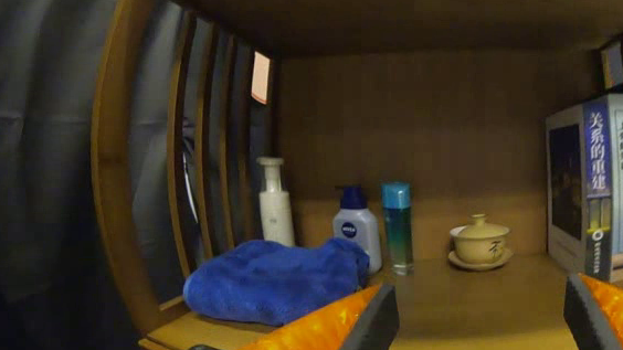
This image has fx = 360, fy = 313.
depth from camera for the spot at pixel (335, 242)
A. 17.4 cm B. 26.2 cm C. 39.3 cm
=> C
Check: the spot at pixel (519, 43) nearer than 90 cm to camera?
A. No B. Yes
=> B
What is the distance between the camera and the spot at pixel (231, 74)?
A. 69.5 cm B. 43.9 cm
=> B
